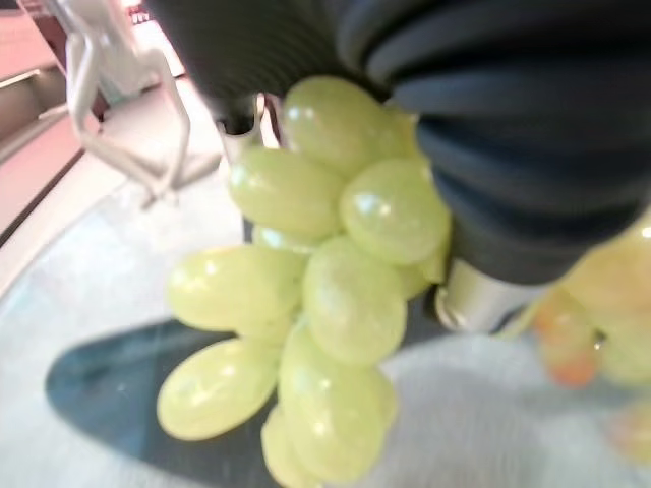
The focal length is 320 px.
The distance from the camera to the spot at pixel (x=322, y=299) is 7.1 centimetres.
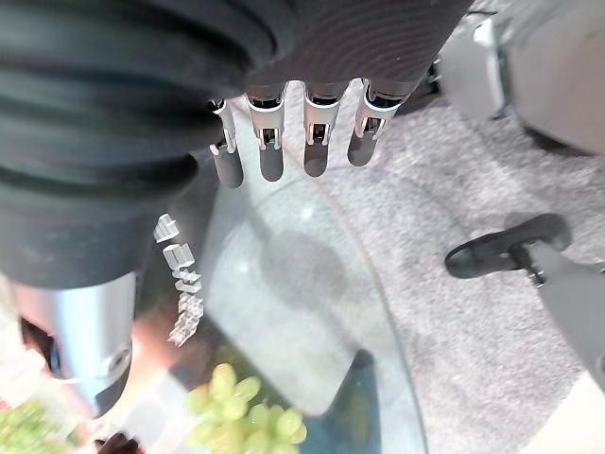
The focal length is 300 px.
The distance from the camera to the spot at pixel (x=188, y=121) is 5.3 centimetres.
